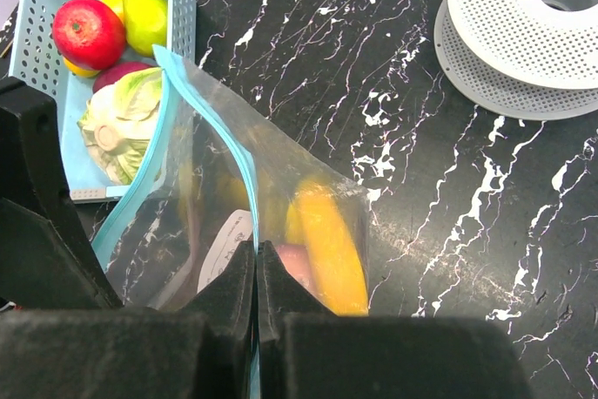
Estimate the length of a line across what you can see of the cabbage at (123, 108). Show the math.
Actual size ≈ 11.5 cm
Edges: (99, 167), (139, 70)
Size in pixels = √((139 − 99)² + (167 − 70)²) = 105 px
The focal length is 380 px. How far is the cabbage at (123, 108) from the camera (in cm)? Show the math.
Depth = focal length × actual size / size in pixels = 380 × 11.5 / 105 = 41.6 cm
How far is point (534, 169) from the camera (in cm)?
35.9
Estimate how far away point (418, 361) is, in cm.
3.2
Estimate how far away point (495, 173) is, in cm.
36.7
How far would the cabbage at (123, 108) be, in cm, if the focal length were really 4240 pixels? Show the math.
Depth = focal length × actual size / size in pixels = 4240 × 11.5 / 105 = 464.4 cm
